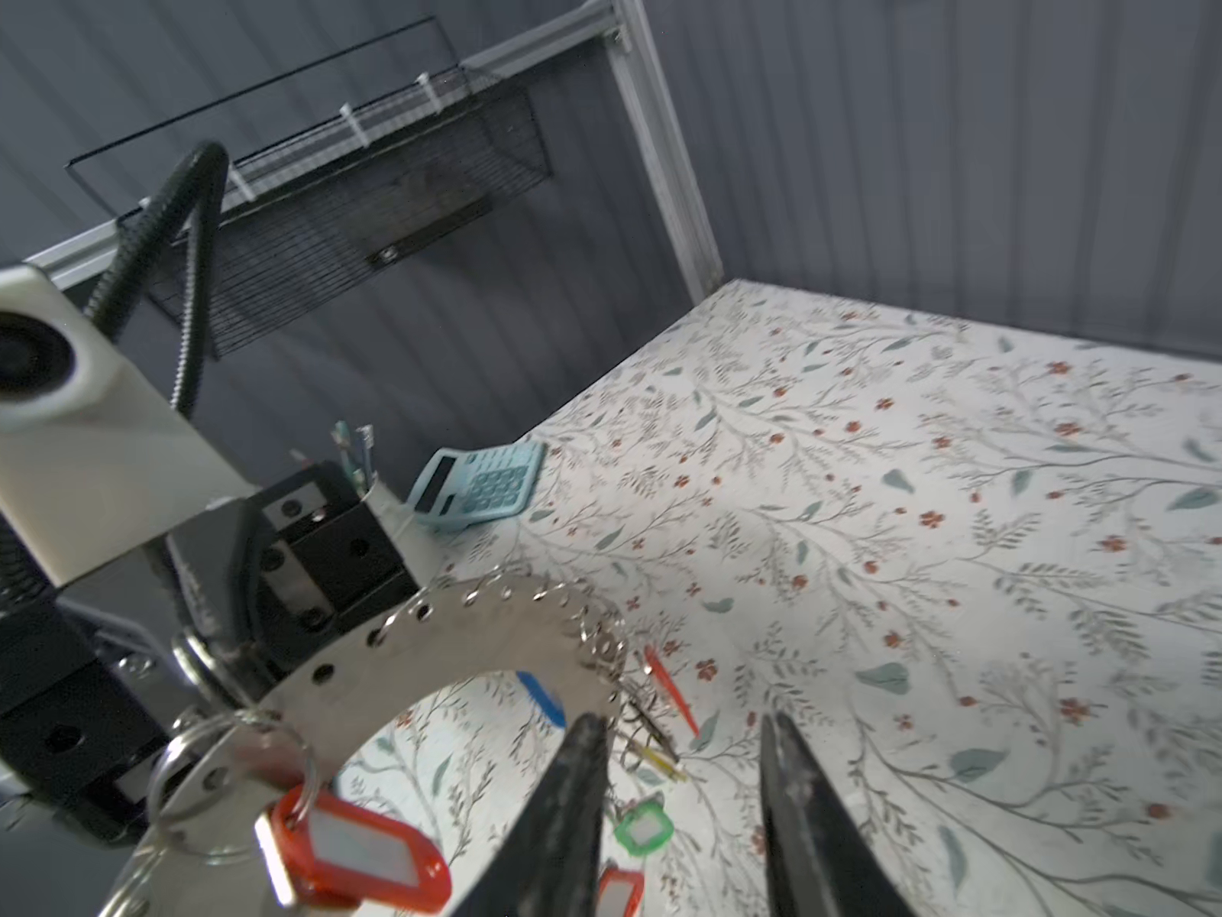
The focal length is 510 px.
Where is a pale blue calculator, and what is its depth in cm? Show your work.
Pixel: (483, 484)
Endpoints: (410, 493), (537, 480)
Apparent size = √((537 − 410)² + (493 − 480)²) = 128 px
True size ≈ 15.7 cm
Depth = focal length × true size ÷ apparent size = 510 × 15.7 ÷ 128 = 62.6 cm
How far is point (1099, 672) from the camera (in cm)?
28.6
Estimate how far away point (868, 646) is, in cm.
34.2
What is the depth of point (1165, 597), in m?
0.301
